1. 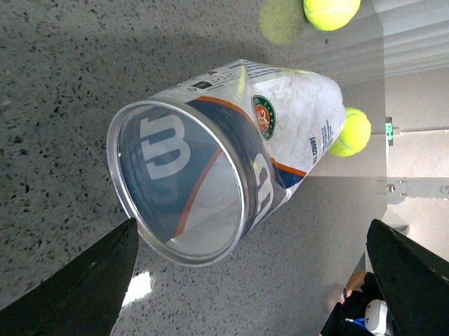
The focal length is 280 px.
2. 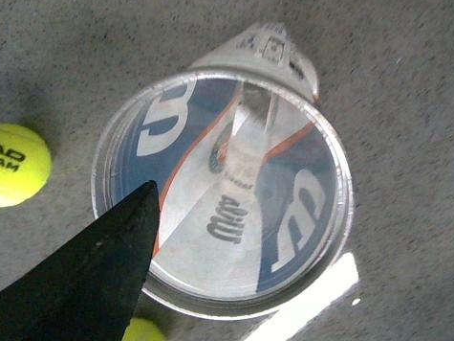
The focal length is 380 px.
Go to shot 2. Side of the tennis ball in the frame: left.
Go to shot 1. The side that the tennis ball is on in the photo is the right.
